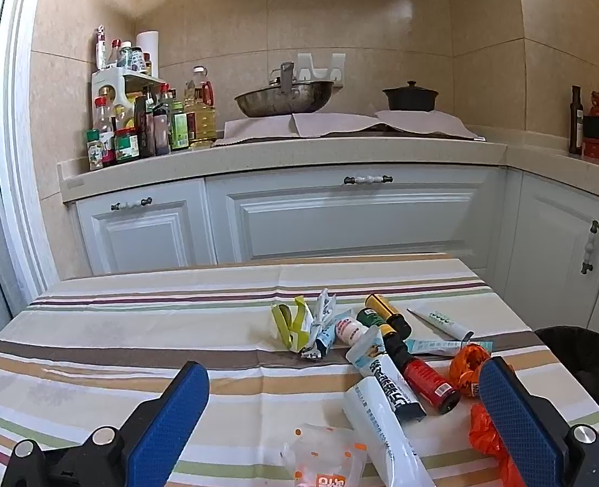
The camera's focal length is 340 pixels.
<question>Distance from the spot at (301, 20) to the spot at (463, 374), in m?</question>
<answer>1.363</answer>
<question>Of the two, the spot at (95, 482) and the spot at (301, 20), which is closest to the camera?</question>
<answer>spot at (95, 482)</answer>
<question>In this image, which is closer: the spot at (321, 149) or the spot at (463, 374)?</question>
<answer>spot at (463, 374)</answer>
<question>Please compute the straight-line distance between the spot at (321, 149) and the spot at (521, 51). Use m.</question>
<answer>0.736</answer>
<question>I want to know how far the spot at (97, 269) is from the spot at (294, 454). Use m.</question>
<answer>0.875</answer>
